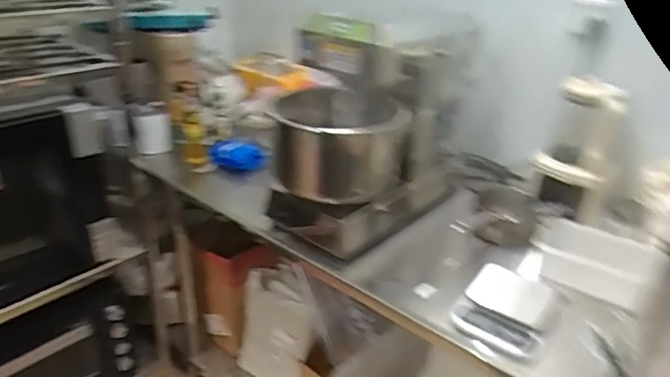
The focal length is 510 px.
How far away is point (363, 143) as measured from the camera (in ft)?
3.44

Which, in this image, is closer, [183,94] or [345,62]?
[345,62]

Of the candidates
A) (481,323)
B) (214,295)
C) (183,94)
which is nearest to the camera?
(481,323)

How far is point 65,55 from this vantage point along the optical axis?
1406mm

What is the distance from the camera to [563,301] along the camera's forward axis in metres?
0.97

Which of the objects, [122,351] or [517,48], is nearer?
[517,48]

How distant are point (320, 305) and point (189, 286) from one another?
58.9 cm

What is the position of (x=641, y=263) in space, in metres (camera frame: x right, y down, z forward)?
(0.639, 0.157, 1.061)

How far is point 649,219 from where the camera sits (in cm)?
117.1

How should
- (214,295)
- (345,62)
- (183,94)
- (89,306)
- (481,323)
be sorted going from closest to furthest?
1. (481,323)
2. (345,62)
3. (89,306)
4. (183,94)
5. (214,295)

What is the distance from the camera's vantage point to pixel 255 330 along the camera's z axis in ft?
5.47

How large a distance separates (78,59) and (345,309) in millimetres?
1012

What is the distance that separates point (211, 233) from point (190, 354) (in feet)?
1.87

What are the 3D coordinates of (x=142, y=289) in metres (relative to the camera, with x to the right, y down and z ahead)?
(-0.663, 0.347, 1.749)

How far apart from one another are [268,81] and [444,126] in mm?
745

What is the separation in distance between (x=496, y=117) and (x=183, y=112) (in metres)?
0.92

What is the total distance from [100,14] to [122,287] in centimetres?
84.5

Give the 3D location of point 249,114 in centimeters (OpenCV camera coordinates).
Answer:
(-28.5, -24.4, 168.4)

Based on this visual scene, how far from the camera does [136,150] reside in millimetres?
1717

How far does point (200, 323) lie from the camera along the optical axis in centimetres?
189.3

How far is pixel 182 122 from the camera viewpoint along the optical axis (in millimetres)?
1566

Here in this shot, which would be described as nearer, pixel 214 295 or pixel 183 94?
pixel 183 94

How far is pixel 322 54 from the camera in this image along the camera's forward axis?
1.07 metres
